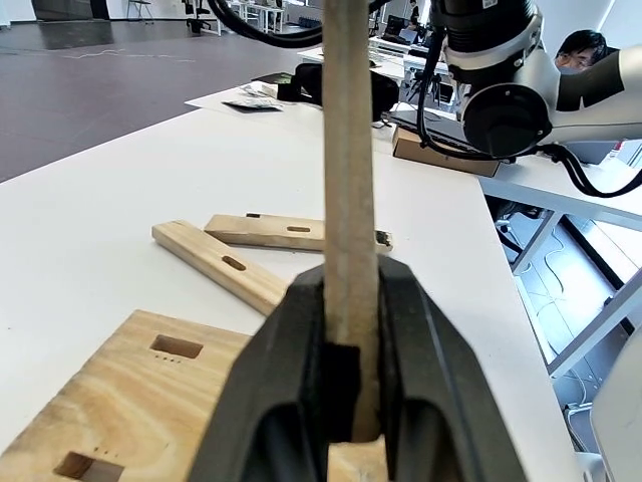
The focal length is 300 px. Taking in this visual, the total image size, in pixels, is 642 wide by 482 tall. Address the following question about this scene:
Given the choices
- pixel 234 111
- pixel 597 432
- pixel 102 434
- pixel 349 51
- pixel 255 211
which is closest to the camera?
pixel 349 51

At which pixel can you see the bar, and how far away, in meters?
(349, 191), 0.072 meters

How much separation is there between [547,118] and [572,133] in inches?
1.59

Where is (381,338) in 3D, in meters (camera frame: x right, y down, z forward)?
(0.009, 0.018, 0.065)

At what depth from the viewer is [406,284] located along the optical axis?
0.07 meters

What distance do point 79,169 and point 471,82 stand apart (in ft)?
1.70

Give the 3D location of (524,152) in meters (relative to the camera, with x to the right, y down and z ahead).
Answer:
(0.174, -0.098, 0.287)

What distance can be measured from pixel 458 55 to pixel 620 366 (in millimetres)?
289

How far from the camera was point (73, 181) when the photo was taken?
408mm

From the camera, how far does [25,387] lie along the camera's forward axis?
0.692 feet

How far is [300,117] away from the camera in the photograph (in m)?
0.81

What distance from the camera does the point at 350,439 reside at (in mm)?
67

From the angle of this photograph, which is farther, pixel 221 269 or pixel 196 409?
pixel 221 269

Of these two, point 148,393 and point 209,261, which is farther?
point 209,261

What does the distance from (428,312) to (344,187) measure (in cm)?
3.4

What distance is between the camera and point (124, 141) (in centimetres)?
52.0

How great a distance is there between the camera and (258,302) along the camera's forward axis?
10.92 inches

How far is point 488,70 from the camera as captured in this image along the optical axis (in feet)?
0.83
